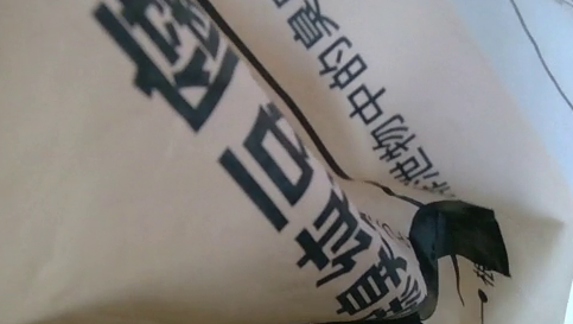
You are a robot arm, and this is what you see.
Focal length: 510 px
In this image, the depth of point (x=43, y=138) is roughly 6.2 cm.
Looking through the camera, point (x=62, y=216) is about 6.5 cm away.
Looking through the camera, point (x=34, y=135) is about 6.2 cm away.
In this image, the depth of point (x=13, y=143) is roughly 6.1 cm.
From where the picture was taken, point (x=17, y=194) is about 6.2 cm away.
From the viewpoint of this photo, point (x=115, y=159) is 6.6 cm away.
